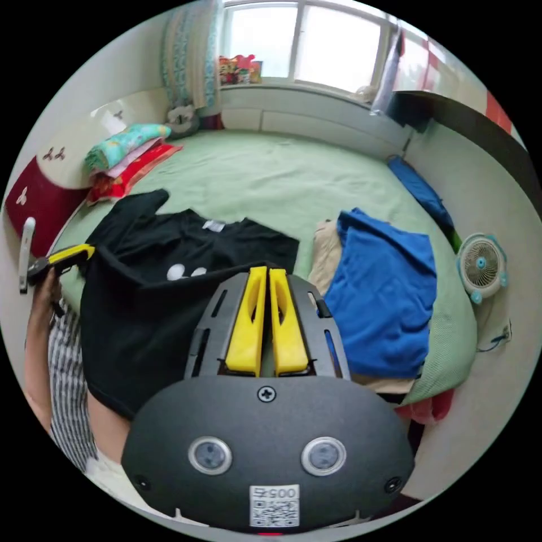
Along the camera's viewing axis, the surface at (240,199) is 20.2 inches out.
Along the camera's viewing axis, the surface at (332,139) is 42.5 inches out.
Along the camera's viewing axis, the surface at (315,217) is 19.2 inches out.
